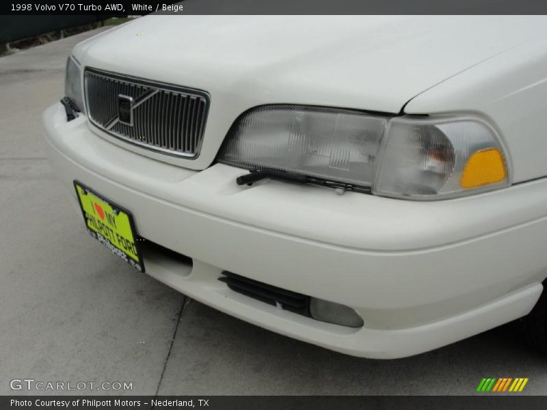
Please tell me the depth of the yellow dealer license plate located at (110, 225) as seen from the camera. roughly 2.07 meters
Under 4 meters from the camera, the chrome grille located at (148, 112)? yes
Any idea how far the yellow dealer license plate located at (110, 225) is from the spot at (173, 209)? roughly 0.31 meters
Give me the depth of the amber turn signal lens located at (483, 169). roughly 1.67 meters
